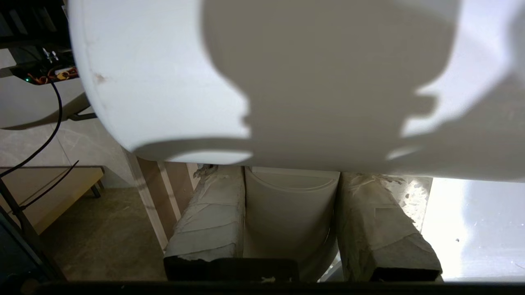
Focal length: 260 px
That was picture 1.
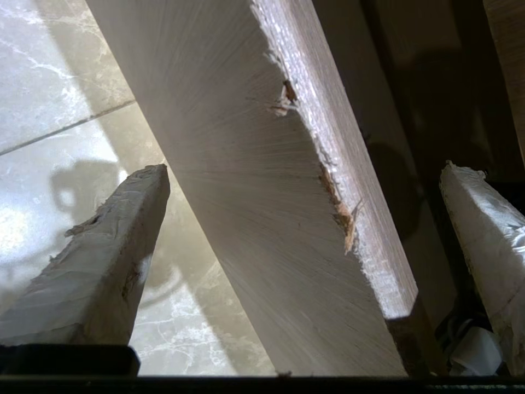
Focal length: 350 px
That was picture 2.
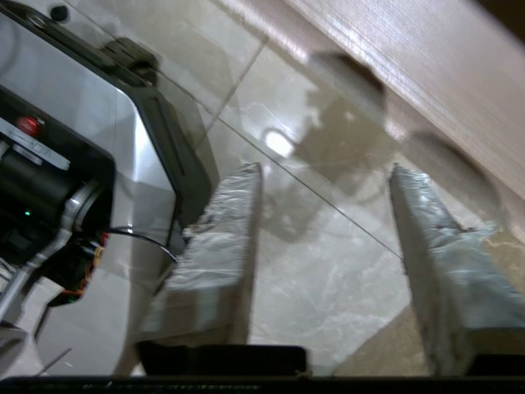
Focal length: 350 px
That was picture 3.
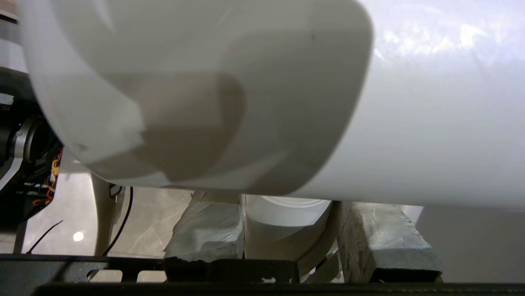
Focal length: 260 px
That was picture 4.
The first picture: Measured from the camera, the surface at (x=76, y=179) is 114.2 cm away.
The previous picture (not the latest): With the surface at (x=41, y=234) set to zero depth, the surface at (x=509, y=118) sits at -29.9 cm.
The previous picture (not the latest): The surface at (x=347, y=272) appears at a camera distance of 74.6 cm.
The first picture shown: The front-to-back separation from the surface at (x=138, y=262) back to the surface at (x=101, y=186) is 36.0 cm.
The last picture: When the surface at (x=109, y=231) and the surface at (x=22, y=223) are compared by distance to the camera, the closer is the surface at (x=22, y=223).
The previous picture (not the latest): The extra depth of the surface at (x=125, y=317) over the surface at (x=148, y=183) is 9.3 cm.
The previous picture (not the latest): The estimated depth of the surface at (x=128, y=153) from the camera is 50.1 cm.
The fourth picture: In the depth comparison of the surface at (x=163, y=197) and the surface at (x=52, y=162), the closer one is the surface at (x=52, y=162).
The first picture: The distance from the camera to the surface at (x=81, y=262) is 90.9 cm.
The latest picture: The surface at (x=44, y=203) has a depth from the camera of 61.8 cm.
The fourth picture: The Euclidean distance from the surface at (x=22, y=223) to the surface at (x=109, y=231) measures 19.1 cm.
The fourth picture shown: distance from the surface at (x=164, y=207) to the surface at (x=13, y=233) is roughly 41.3 cm
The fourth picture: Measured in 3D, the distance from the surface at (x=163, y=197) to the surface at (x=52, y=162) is 38.2 cm.
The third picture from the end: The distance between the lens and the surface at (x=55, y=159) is 44.2 cm.
